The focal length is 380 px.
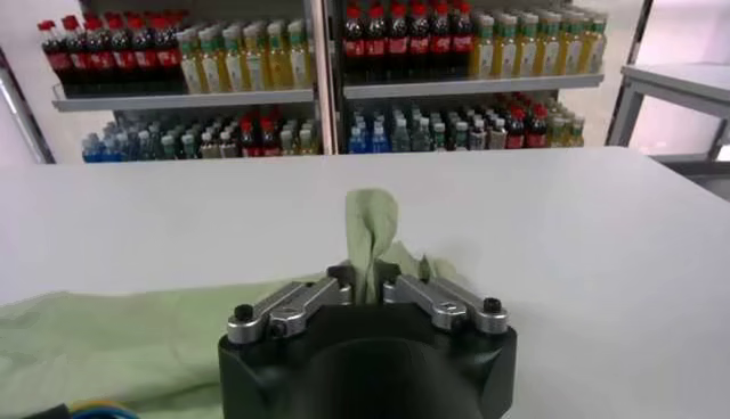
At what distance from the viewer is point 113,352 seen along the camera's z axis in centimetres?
24.9

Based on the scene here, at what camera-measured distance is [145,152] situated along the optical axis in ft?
4.47

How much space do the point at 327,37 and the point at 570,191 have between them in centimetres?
91.1

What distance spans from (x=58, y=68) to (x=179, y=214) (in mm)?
1247

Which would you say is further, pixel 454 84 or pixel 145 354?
pixel 454 84

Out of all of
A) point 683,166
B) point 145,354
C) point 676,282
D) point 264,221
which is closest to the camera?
point 145,354

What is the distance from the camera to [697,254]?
1.073 ft

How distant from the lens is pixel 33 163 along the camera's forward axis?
2.03m

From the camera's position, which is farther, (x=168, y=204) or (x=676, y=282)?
(x=168, y=204)

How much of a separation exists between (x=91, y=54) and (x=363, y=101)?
3.049 feet

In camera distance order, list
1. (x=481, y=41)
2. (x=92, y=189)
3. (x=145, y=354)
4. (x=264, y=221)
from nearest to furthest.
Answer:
(x=145, y=354), (x=264, y=221), (x=92, y=189), (x=481, y=41)

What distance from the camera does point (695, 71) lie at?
1006mm

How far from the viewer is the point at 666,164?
6.867 feet

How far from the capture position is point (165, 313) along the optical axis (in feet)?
0.91

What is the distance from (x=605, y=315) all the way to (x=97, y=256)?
436mm

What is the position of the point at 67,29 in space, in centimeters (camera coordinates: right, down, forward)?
(-97.3, -59.8, 121.2)

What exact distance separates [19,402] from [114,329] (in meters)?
0.06

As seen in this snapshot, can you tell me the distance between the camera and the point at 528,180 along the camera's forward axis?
0.46 m

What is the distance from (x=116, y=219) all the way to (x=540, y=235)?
0.45m

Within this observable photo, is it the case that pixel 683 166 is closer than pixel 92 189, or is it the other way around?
pixel 92 189

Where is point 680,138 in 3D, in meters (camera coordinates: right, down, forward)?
(1.691, -0.411, 2.036)

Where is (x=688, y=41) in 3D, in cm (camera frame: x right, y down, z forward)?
(153.3, -82.9, 180.4)

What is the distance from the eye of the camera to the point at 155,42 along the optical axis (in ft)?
3.96
